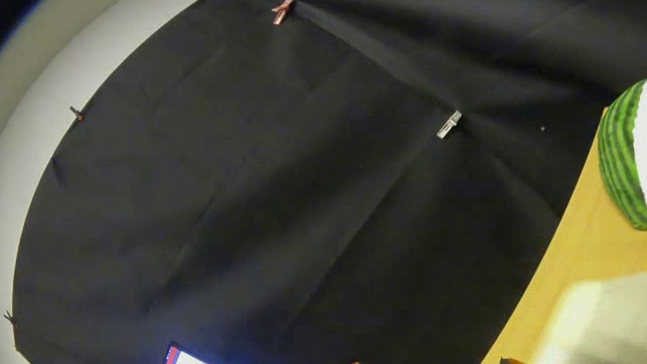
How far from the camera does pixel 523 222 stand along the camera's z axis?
0.945 metres

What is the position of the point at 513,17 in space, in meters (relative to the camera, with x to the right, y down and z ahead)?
(0.393, -0.477, 0.604)

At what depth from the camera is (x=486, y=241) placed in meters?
0.925

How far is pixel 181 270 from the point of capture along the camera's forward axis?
84.3cm

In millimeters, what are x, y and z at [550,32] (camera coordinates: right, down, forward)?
(468, -431, 561)

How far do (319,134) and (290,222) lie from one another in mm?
297

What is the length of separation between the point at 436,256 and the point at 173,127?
36.75 inches

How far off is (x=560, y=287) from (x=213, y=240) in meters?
0.836

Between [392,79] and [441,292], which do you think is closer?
[441,292]

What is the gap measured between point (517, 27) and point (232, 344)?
3.867 feet

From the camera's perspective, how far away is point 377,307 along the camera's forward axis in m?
0.849

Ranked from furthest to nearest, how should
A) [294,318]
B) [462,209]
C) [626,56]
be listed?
[462,209] → [294,318] → [626,56]

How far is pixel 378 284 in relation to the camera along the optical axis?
867mm

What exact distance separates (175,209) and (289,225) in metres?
0.347

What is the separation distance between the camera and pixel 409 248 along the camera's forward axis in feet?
2.953

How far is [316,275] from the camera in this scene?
861mm

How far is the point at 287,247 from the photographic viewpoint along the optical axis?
87.7 cm

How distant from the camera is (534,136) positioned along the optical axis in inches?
33.49

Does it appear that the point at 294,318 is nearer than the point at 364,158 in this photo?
Yes

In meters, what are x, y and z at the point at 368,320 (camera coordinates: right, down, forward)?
(0.108, 0.434, 0.836)

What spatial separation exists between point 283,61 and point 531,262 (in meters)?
1.145

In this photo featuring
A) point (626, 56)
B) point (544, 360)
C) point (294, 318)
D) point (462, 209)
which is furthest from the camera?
point (462, 209)

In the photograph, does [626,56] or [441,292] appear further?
[441,292]
